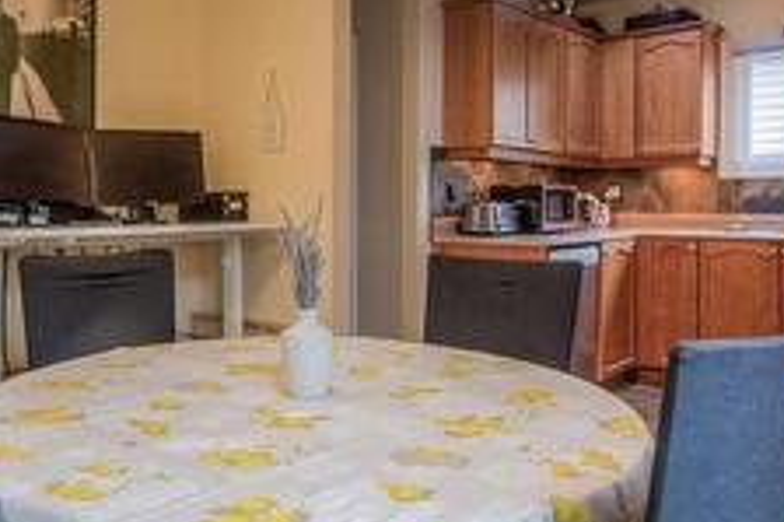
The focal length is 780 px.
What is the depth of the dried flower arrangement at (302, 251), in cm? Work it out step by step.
Edges: (302, 211), (305, 312)
True size ≈ 20.3 cm
Size in the image = sqrt((305 - 302)^2 + (312 - 211)^2) = 101 px
Depth = focal length * true size / size in the image = 780 * 20.3 / 101 = 156.8 cm
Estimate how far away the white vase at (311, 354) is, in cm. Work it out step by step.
Edges: (305, 309), (310, 399)
True size ≈ 17.4 cm
Size in the image = sqrt((310 - 305)^2 + (399 - 309)^2) = 90 px
Depth = focal length * true size / size in the image = 780 * 17.4 / 90 = 150.8 cm
